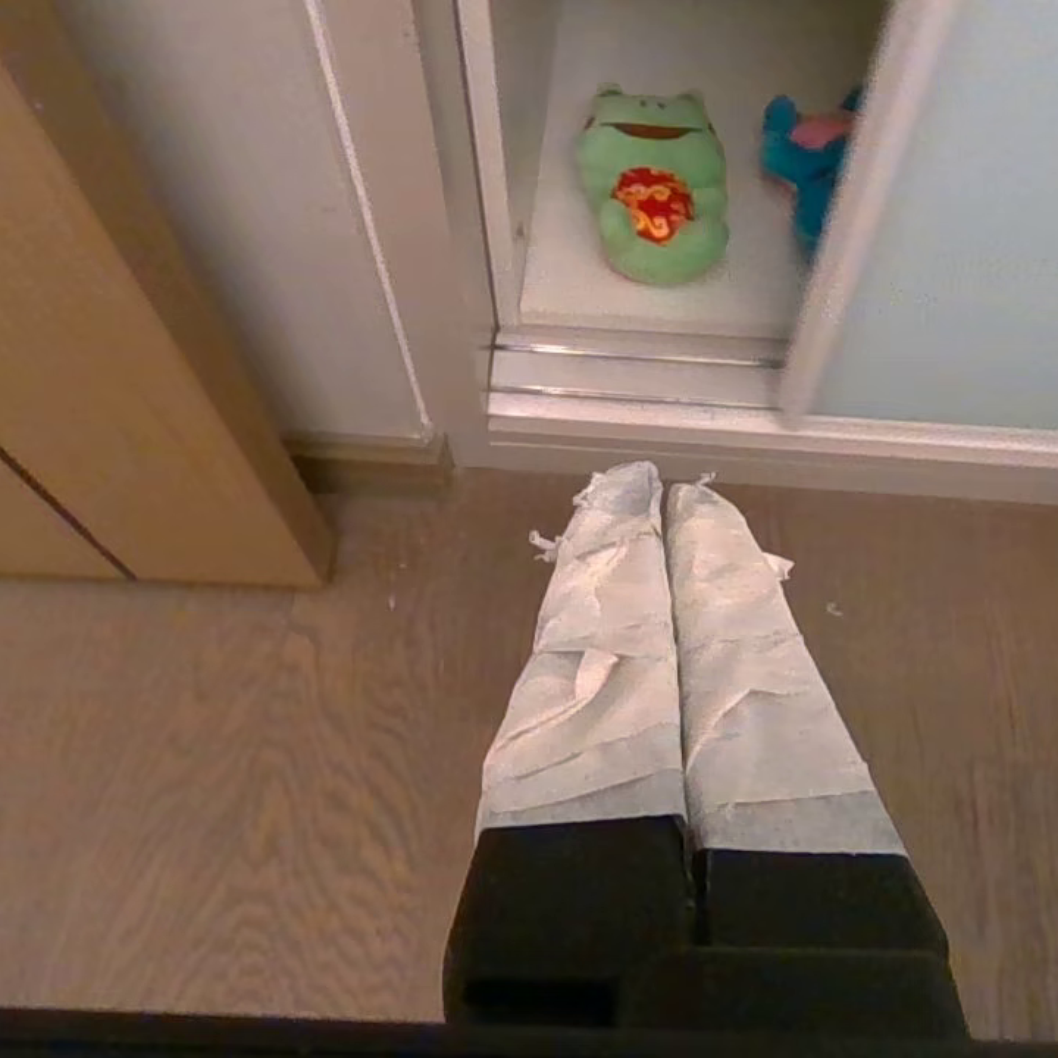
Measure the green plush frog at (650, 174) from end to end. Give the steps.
True size ≈ 15.9 cm
Endpoints: (645, 96), (659, 284)
Apparent size = sqrt((659 - 645)^2 + (284 - 96)^2) = 189 px
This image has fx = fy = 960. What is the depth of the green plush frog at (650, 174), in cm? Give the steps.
Distance from the camera = focal length * true size / apparent size = 960 * 15.9 / 189 = 80.8 cm
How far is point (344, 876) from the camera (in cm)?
67.4
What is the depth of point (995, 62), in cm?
45.5
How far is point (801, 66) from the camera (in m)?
0.911
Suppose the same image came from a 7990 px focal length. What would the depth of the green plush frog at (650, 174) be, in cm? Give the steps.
Distance from the camera = focal length * true size / apparent size = 7990 * 15.9 / 189 = 672.2 cm
